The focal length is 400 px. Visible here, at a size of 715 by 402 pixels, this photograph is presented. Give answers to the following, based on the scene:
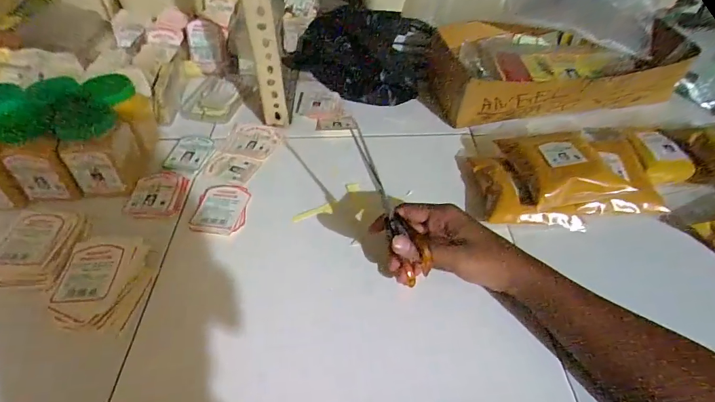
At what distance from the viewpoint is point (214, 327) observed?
15.33 inches

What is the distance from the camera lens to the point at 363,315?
1.524 ft

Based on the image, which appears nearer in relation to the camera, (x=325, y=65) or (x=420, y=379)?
(x=420, y=379)

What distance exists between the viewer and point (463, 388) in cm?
41.9

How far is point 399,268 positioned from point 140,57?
0.540m

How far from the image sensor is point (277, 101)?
59.0 centimetres

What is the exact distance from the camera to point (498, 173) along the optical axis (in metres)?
0.501

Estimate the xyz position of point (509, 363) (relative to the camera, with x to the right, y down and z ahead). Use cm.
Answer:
(14.9, 16.1, 39.2)

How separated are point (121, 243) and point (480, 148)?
0.488 m

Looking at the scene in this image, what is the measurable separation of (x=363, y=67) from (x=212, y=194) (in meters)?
0.337

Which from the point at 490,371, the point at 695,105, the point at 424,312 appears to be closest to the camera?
the point at 490,371

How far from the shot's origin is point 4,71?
1.921 feet

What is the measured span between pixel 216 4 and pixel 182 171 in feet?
1.267

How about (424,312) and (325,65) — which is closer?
(424,312)

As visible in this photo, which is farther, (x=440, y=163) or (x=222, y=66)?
(x=222, y=66)

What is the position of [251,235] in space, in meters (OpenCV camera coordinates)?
(-0.128, 0.042, 0.472)

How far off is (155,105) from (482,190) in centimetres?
48.7

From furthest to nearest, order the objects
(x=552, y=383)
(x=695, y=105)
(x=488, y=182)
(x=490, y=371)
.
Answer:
(x=695, y=105) > (x=488, y=182) > (x=490, y=371) > (x=552, y=383)

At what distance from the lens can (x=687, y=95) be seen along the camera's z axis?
27.20 inches

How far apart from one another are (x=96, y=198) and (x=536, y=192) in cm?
52.7

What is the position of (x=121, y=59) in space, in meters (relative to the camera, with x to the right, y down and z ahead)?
(-0.377, -0.224, 0.625)

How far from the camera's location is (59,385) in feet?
1.133

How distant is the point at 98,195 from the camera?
490 millimetres
